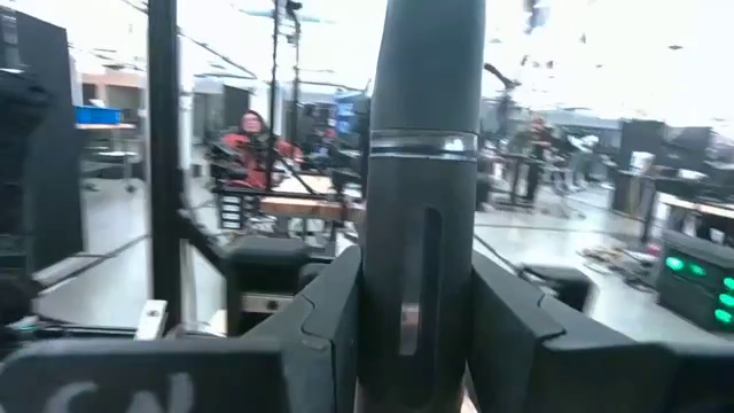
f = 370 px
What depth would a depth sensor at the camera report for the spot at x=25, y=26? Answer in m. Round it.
2.2 m
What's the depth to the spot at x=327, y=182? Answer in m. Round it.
2.1 m
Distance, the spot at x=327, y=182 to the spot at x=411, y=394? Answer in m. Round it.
2.1 m
